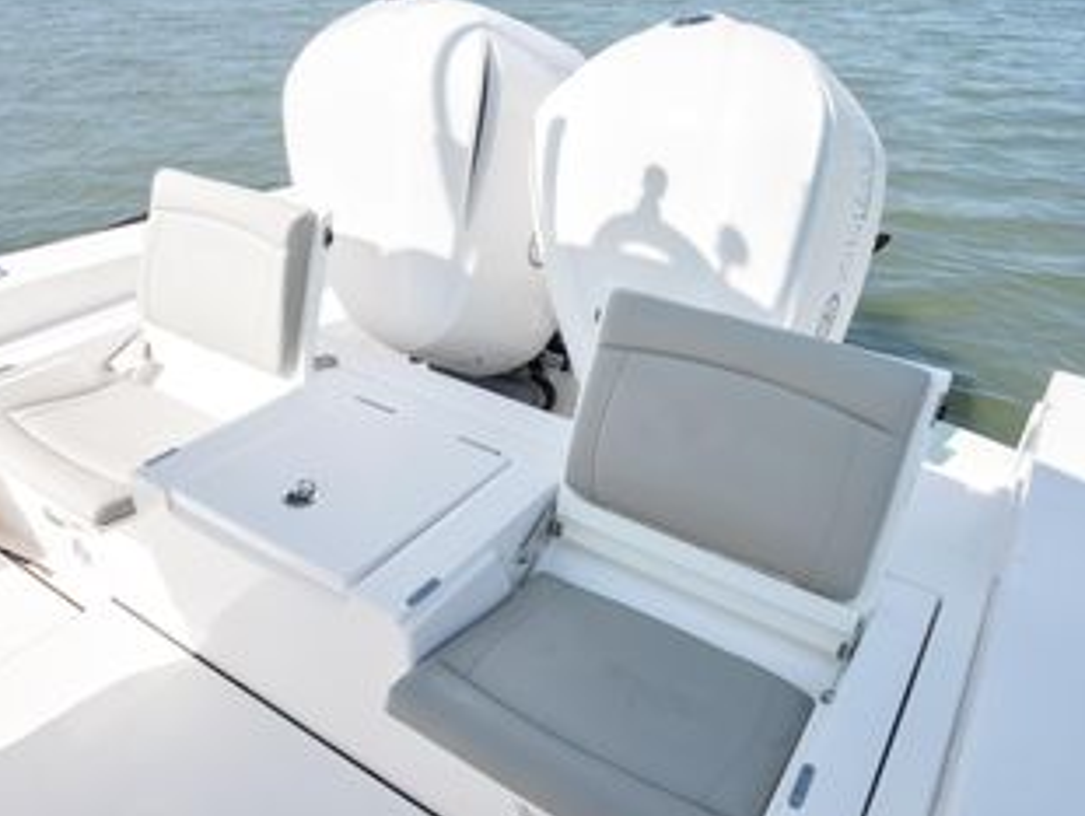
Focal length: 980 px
the white hatch lid estimated length - 1.9 feet.
the seat backrest at pixel <750, 439> size along longest axis - 1.5 feet.
spatial distance the gray cushioned seat at pixel <705, 488> to the seat backrest at pixel <750, 439> - 0.3 feet.
the white hatch lid vs the gray cushioned seat at pixel <705, 488> nearer - The gray cushioned seat.
Euclidean distance the white hatch lid at pixel <327, 478> to the gray seat cushion at pixel <614, 726> - 2.1 feet.
